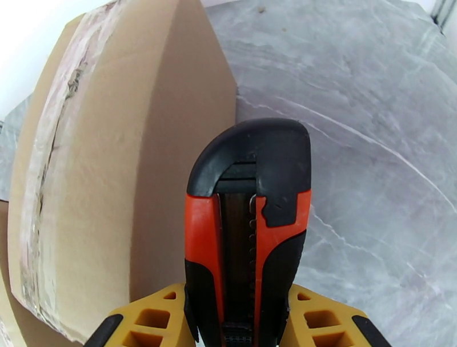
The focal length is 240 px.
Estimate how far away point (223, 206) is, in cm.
7.0
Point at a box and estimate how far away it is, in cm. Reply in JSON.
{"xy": [135, 92], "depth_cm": 9.4}
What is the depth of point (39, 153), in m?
0.103
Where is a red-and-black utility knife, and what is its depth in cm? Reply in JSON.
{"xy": [248, 200], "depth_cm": 7.0}
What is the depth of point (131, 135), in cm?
9.0
